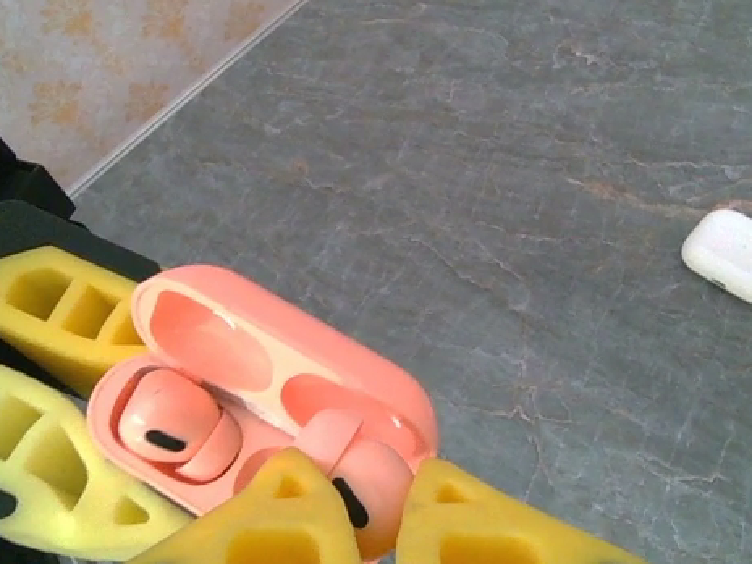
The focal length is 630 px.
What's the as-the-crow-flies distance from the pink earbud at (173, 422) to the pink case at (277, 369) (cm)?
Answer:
They're about 2.1cm apart.
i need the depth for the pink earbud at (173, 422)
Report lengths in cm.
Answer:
10.9cm, roughly.
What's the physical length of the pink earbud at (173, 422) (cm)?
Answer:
around 2.1cm
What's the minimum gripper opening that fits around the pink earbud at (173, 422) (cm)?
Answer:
roughly 1.4cm
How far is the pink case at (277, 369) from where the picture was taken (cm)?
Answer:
It's 10.9cm away.
